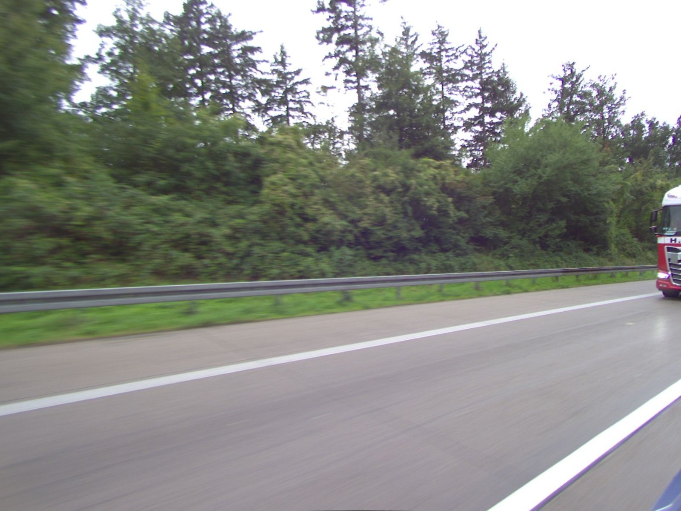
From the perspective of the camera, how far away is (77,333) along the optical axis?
7229mm

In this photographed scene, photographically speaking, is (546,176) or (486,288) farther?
(546,176)

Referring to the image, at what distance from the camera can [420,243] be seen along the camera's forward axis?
21.6 meters

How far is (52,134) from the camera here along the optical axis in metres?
13.3

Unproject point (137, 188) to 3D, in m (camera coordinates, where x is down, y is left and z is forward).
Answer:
(-2.16, 6.82, 14.59)

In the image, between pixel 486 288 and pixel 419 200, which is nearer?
pixel 486 288

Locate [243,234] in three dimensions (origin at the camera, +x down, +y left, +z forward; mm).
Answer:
(-664, 3178, 14167)

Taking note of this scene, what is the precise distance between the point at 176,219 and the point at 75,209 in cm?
261

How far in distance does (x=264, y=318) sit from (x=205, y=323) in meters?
1.25

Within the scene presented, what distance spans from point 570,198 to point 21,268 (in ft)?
88.5

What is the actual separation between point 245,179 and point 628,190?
29022mm

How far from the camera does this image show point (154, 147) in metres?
15.6

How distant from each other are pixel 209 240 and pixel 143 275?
102 inches

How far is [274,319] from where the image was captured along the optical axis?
9084 mm

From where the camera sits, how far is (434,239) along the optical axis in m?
20.2

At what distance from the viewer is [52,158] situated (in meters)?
13.4

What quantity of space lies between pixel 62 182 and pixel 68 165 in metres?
0.75

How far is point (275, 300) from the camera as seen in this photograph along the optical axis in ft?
38.9

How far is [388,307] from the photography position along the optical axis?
10826mm

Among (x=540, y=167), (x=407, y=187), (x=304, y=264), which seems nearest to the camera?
(x=304, y=264)

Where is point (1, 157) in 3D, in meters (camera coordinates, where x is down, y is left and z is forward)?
(-2.94, 10.55, 13.72)

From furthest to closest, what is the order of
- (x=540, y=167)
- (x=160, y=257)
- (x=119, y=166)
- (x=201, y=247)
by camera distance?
(x=540, y=167) → (x=119, y=166) → (x=201, y=247) → (x=160, y=257)

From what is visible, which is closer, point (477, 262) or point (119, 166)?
point (119, 166)
